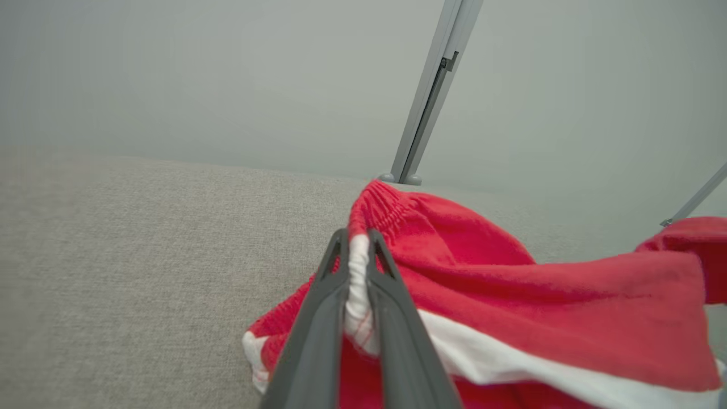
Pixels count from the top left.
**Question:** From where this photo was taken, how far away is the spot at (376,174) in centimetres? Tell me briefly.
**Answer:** About 63.7 cm from the camera.

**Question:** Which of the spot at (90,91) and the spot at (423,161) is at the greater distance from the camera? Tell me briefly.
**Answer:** The more distant is the spot at (423,161).

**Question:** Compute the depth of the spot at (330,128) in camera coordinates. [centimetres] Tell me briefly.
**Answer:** That's 55.4 cm.

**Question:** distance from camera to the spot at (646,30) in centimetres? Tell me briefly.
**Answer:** 53.0 cm.

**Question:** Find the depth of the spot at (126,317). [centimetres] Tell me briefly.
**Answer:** It's roughly 13.8 cm from the lens.

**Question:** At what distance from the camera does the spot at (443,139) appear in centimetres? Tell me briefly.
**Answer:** Approximately 63.1 cm.

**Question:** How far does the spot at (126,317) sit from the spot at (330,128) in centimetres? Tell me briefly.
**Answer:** Close to 47.6 cm.

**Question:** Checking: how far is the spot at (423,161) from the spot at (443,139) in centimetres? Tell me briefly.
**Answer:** My estimate is 6.5 cm.

